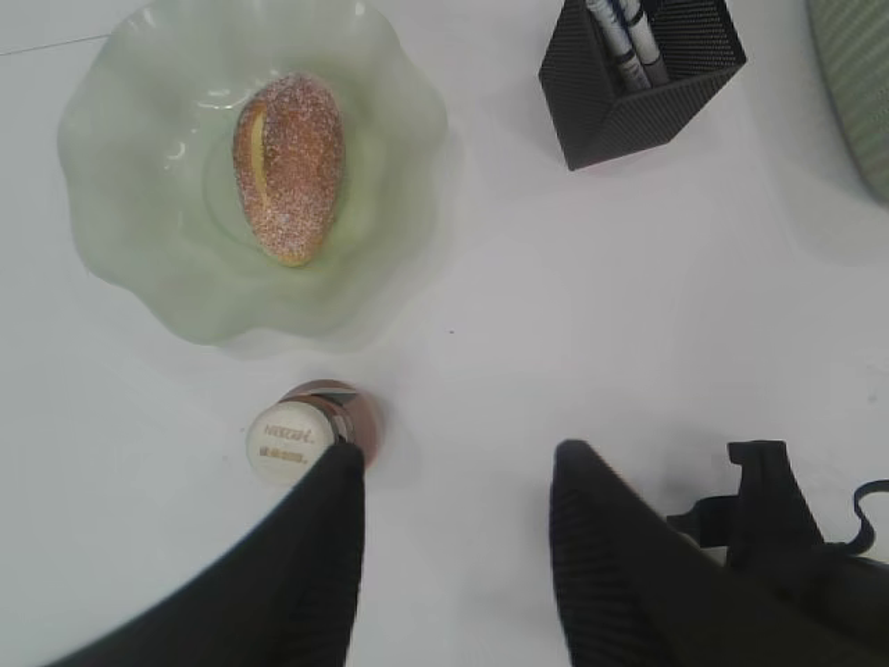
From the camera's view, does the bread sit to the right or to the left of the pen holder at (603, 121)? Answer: left
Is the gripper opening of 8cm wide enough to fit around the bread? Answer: Yes.
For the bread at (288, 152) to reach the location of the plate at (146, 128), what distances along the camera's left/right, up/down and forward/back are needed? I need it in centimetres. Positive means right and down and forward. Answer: (-9.7, -2.4, 4.3)
